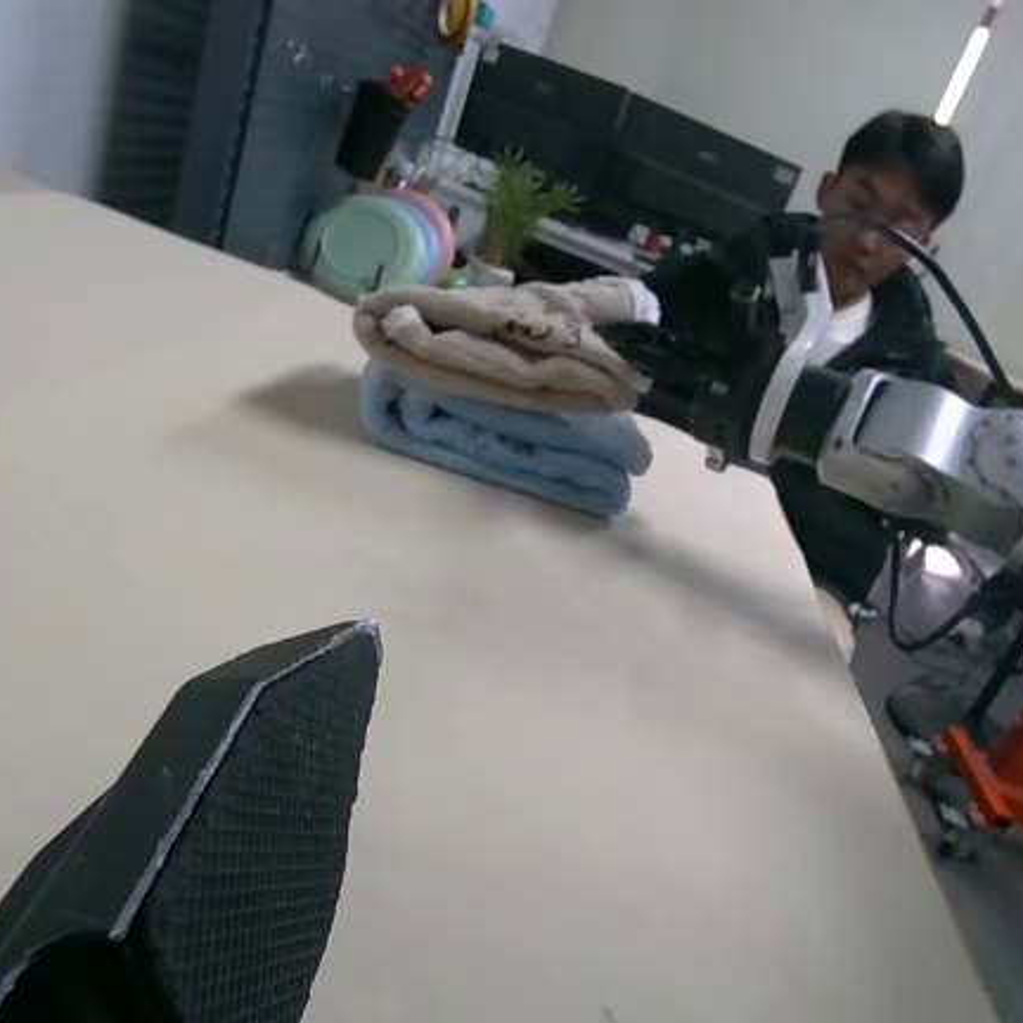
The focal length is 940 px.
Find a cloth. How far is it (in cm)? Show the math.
Position in the image: (519, 344)
Endpoints: (363, 344), (607, 344)
Span in the image = 607 - 363 = 244 px
Real span ~ 12.3 cm
Distance from the camera = focal length * real span / span in the image = 940 * 12.3 / 244 = 47.4 cm
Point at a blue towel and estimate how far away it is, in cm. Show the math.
Position in the image: (567, 460)
Endpoints: (363, 416), (642, 471)
Span in the image = sqrt((642 - 363)**2 + (471 - 416)**2) = 284 px
Real span ~ 14.9 cm
Distance from the camera = focal length * real span / span in the image = 940 * 14.9 / 284 = 49.3 cm
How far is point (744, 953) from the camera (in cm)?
24.3
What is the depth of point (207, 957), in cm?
6.4
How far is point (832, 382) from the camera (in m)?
0.46
